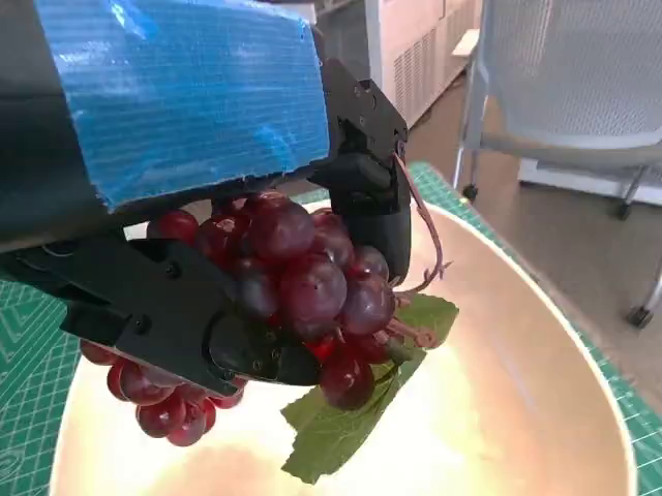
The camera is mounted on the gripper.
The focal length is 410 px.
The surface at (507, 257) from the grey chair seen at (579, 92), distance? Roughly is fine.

90 cm

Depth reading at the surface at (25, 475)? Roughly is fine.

22 cm

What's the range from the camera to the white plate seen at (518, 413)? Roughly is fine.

21 cm

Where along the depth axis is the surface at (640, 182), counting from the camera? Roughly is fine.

154 cm

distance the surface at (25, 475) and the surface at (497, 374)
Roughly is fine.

27 cm

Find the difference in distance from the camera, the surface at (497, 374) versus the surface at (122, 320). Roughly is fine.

15 cm

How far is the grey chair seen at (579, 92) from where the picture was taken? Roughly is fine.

92 cm

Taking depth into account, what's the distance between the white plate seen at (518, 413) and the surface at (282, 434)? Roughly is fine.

13 cm

